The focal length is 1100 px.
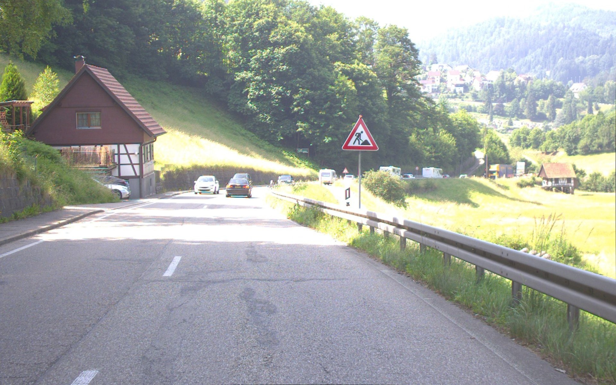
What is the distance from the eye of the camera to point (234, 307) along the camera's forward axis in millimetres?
12503

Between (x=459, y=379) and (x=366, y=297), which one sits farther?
(x=366, y=297)

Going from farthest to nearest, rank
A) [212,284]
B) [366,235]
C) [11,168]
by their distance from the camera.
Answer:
1. [11,168]
2. [366,235]
3. [212,284]

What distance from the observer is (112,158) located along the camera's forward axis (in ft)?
218

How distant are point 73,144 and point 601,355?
64.0m

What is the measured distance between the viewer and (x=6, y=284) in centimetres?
1495

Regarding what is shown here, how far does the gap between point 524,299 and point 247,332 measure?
2.82 metres

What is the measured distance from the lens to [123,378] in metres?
8.17

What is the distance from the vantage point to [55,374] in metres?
8.38

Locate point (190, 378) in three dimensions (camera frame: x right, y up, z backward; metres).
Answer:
(-0.86, -1.40, -8.14)

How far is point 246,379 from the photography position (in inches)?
321

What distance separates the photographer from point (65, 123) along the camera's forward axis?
228ft

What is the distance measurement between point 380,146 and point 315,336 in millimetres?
15039

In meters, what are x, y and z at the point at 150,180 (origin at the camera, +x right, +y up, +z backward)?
(-9.92, 0.52, -70.10)

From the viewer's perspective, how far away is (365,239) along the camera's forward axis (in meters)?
23.2

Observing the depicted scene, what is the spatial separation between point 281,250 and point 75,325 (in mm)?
10847

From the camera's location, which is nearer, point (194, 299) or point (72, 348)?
point (72, 348)

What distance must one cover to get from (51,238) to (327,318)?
1460 centimetres

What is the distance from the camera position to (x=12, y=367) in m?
8.57

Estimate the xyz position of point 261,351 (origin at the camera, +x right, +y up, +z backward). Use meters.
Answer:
(-0.38, -1.39, -9.44)

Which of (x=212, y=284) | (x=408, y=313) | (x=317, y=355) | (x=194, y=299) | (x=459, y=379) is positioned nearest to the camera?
(x=459, y=379)

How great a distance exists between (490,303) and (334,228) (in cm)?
1700

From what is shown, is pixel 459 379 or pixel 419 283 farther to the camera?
pixel 419 283
